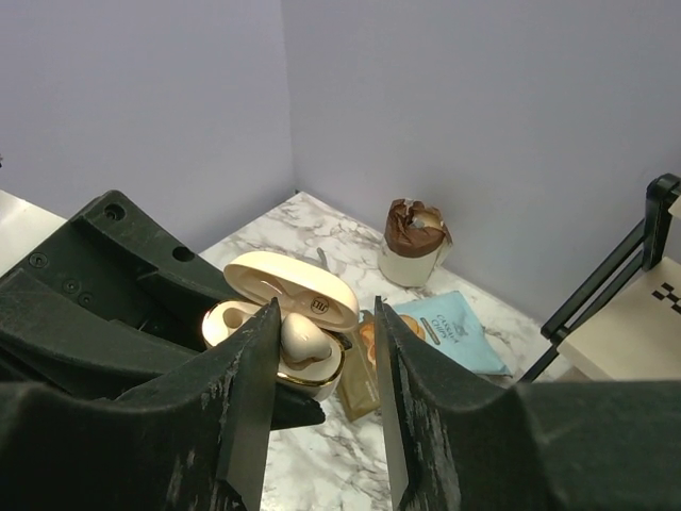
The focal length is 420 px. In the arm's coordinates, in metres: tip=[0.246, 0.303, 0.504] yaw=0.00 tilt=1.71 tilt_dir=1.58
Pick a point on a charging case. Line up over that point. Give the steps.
Charging case: at (305, 290)
Where the gripper would land: (326, 326)
Offset right in the picture ≈ -0.008 m
Offset up in the picture ≈ 0.007 m
Picture right, in the arm's axes = (cos(yaw), sin(yaw)) = (cos(0.00), sin(0.00)) = (1.000, 0.000)
Picture up, in the arm's axes = (-sin(yaw), cos(yaw)) = (0.000, 1.000)
Move = offset right · picture right + offset up · picture up = -0.008 · (1.000, 0.000) + 0.007 · (0.000, 1.000) = (-0.008, 0.007) m
New position = tip + move = (0.246, 0.303) + (-0.008, 0.007) = (0.238, 0.310) m
Length of the move = √((-0.008)² + 0.007²) = 0.011 m
Lined up before the move (within 0.02 m)? 0.011 < 0.02, so yes
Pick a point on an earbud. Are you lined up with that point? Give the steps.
Earbud: at (305, 345)
Where the gripper would land: (326, 326)
Offset right in the picture ≈ -0.007 m
Offset up in the picture ≈ -0.007 m
Picture right, in the arm's axes = (cos(yaw), sin(yaw)) = (cos(0.00), sin(0.00)) = (1.000, 0.000)
Picture up, in the arm's axes = (-sin(yaw), cos(yaw)) = (0.000, 1.000)
Move = offset right · picture right + offset up · picture up = -0.007 · (1.000, 0.000) + (-0.007) · (0.000, 1.000) = (-0.007, -0.007) m
New position = tip + move = (0.246, 0.303) + (-0.007, -0.007) = (0.239, 0.296) m
Length of the move = √((-0.007)² + (-0.007)²) = 0.010 m
Lined up (within 0.02 m)? 0.010 < 0.02, so yes
